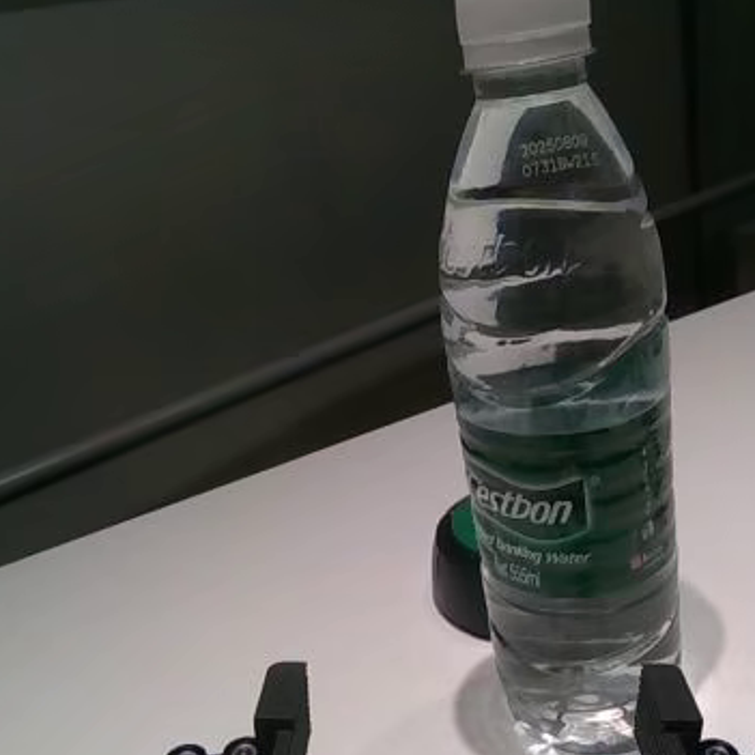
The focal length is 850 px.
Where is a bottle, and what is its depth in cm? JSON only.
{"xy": [553, 278], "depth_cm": 20.4}
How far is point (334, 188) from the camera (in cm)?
83.5
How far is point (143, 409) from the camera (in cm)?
78.7
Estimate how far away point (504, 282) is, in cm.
20.7
